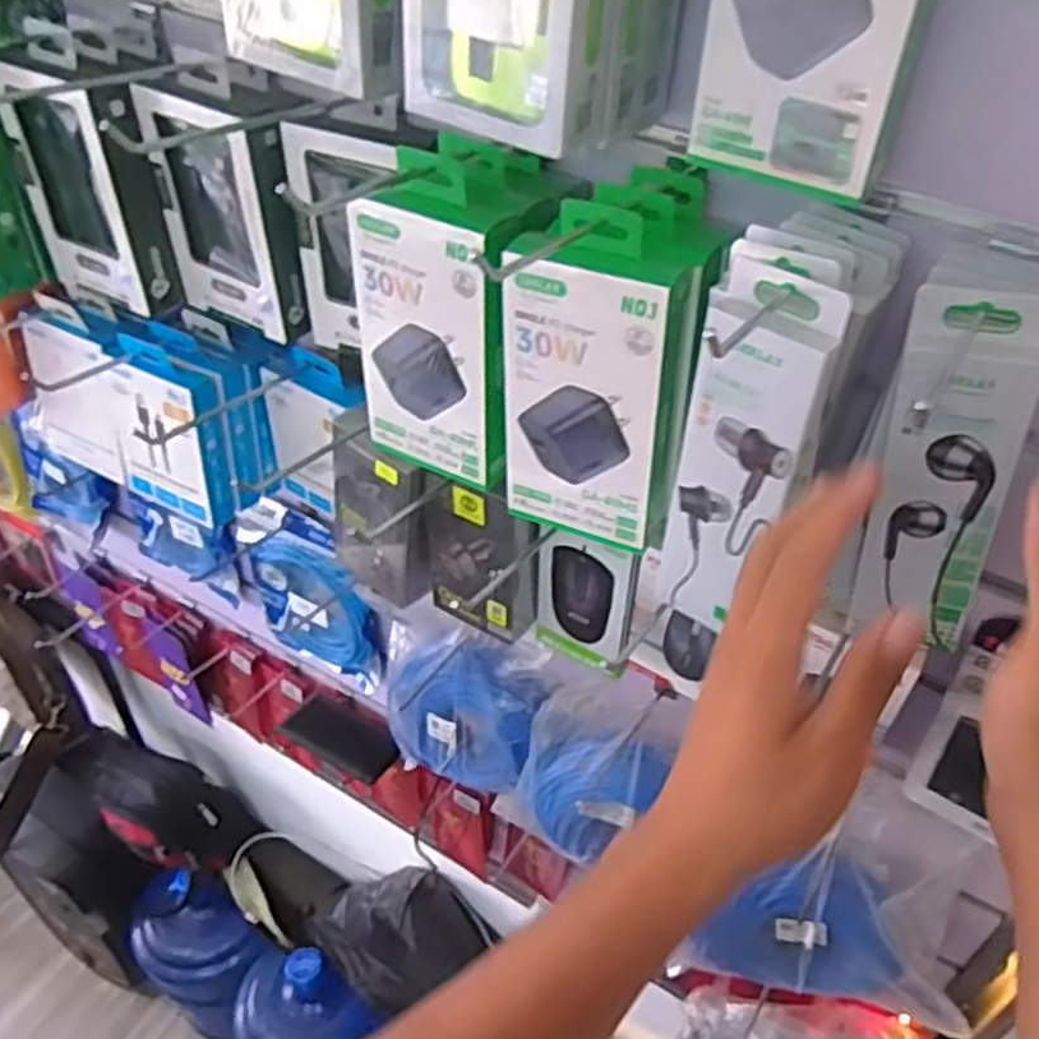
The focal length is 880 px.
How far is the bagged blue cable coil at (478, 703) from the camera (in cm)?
86.3
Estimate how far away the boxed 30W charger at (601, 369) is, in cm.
48.3
